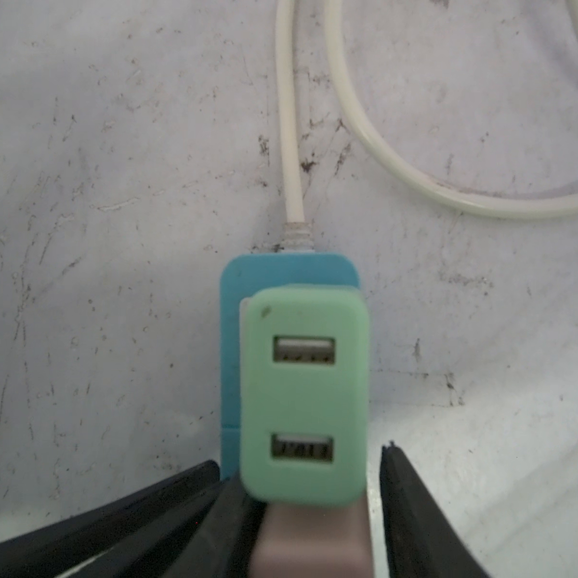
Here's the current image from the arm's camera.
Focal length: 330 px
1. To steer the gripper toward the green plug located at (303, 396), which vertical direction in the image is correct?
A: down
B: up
B
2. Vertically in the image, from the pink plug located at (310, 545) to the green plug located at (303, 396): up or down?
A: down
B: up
B
